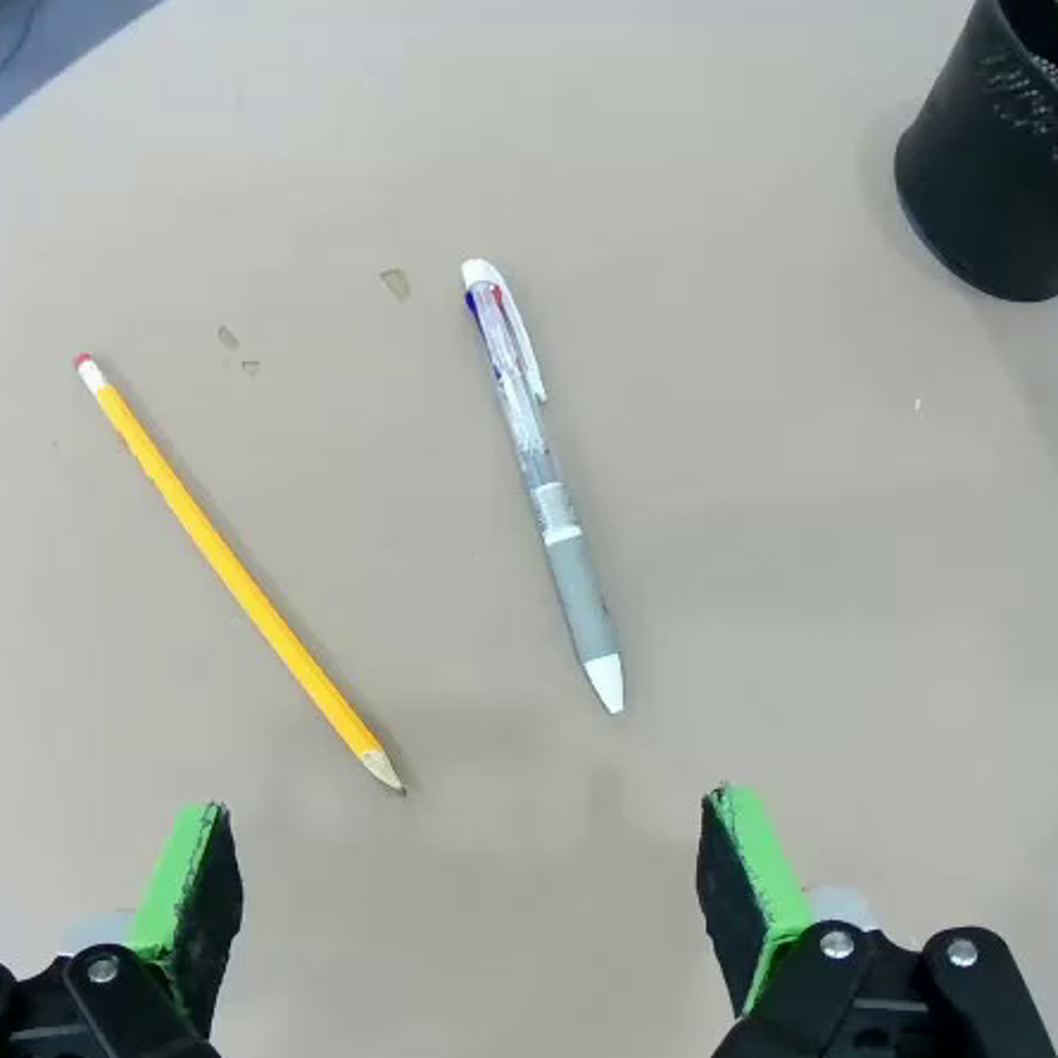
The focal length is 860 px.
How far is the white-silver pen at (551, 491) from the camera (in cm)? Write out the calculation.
Physical size ~ 14.4 cm
Edges: (479, 259), (619, 711)
Size in the image = sqrt((619 - 479)**2 + (711 - 259)**2) = 473 px
Distance from the camera = focal length * physical size / size in the image = 860 * 14.4 / 473 = 26.2 cm
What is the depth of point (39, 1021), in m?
0.087
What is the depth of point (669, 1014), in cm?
22.9
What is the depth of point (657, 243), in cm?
25.5
